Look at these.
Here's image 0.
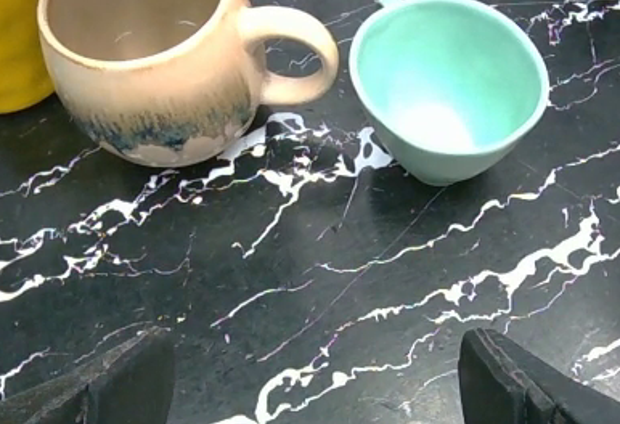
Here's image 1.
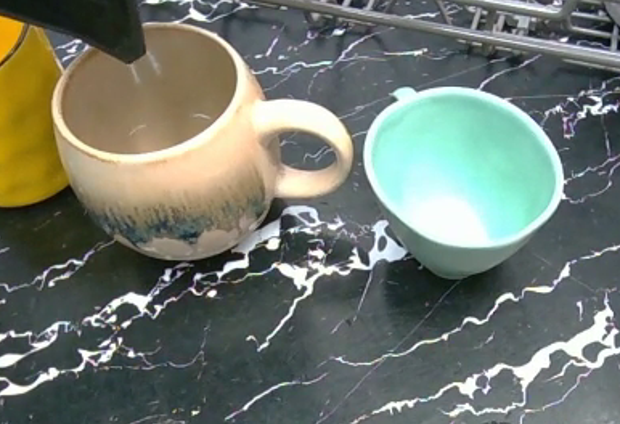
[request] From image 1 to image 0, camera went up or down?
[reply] down
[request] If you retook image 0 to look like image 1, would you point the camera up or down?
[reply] up
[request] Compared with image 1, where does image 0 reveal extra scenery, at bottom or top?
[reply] bottom
